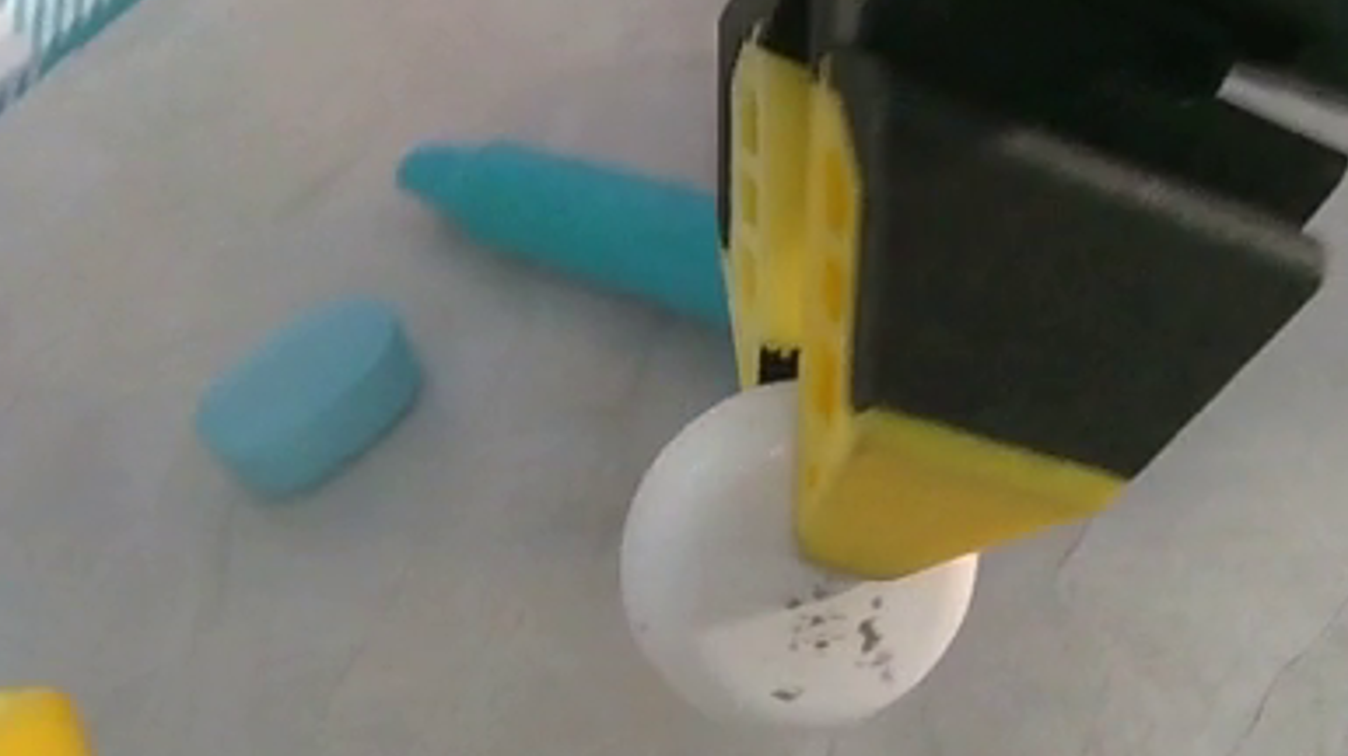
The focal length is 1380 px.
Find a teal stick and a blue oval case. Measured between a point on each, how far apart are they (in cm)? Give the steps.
Teal stick: pixel (572, 222), depth ≈ 38.1 cm
Blue oval case: pixel (313, 397), depth ≈ 36.1 cm
Gap across the image ≈ 8.0 cm
Depth gap = 38.1 - 36.1 = 2.0 cm
Total distance = sqrt(gap across the image^2 + depth gap^2) = sqrt(8.0^2 + 2.0^2) = 8.2 cm
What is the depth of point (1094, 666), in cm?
28.4
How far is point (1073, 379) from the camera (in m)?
0.150
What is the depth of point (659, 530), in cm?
18.1
